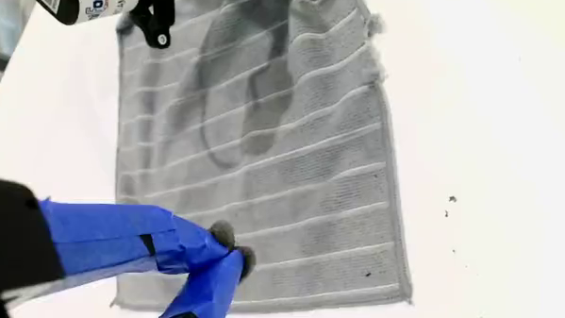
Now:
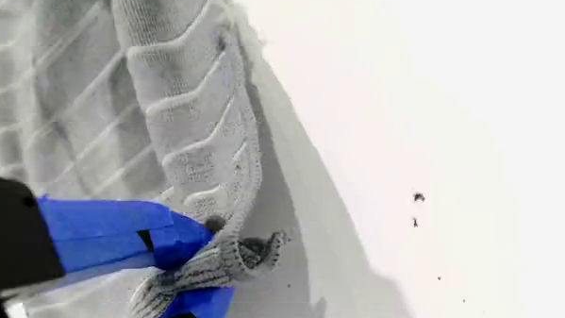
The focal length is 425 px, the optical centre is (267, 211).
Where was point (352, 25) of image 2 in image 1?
[451, 117]
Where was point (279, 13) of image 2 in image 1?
[402, 95]
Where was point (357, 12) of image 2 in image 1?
[458, 110]
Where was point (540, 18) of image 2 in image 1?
out of view
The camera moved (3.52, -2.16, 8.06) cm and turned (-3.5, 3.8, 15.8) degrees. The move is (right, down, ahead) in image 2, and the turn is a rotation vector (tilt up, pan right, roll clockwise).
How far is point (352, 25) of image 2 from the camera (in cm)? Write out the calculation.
Same point in image 1: (451, 117)
Lens distortion: small
With the camera's turn undone = (451, 117) rotated by (3.5, -3.8, -15.8) degrees = (386, 49)
Shift in x = 386 − 352 = 34 px
Pixels from centre = 386 − 267 = 119 px
Depth = (focal length × move right − pixels from centre × move ahead) / shift = (425 × 3.52 − 119 × 8.06) / 34 = (1496 − 959.14) / 34 = 536.86 / 34 = 15.8 cm
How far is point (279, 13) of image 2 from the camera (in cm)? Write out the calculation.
Same point in image 1: (402, 95)
Lens distortion: small
With the camera's turn undone = (402, 95) rotated by (3.5, -3.8, -15.8) degrees = (334, 40)
Shift in x = 334 − 279 = 55 px
Pixels from centre = 334 − 267 = 67 px
Depth = (focal length × move right − pixels from centre × move ahead) / shift = (425 × 3.52 − 67 × 8.06) / 55 = (1496 − 540.02) / 55 = 955.98 / 55 = 17.4 cm
